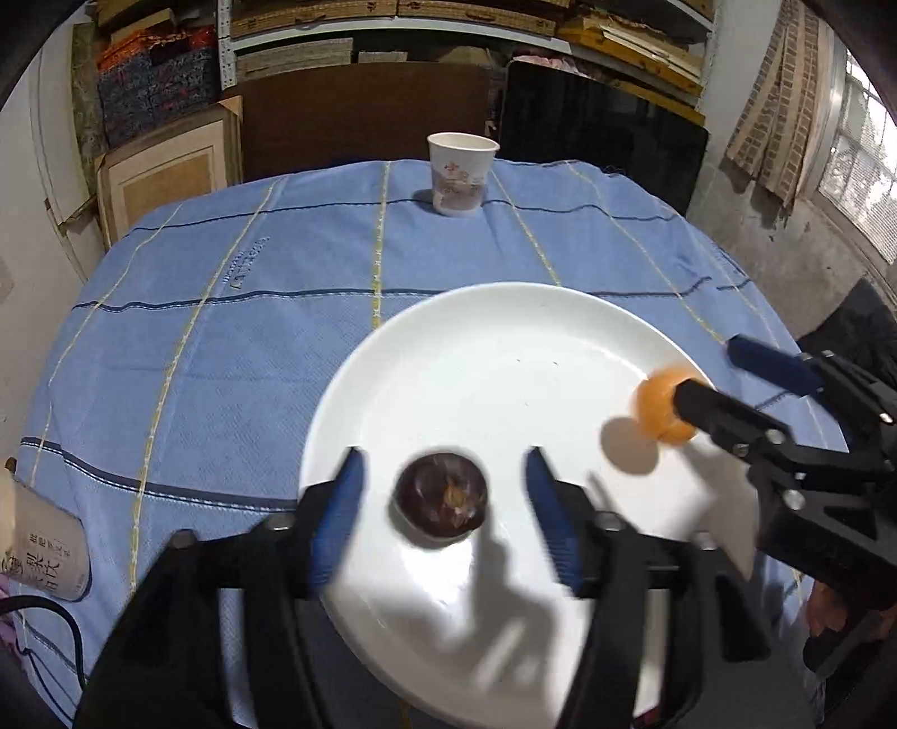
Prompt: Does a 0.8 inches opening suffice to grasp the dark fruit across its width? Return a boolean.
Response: false

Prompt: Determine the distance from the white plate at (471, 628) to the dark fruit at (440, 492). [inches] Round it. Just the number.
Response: 3

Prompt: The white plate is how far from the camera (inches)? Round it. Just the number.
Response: 5

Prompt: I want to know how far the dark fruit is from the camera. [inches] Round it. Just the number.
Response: 5

